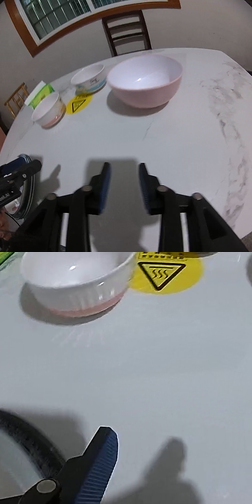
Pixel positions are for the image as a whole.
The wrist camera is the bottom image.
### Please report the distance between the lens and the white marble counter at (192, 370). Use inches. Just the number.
8.8

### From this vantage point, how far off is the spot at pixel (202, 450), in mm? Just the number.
189

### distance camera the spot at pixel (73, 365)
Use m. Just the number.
0.240

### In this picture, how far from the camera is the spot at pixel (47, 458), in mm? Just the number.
167

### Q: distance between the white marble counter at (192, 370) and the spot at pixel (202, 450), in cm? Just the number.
6.9

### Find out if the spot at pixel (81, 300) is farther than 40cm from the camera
No

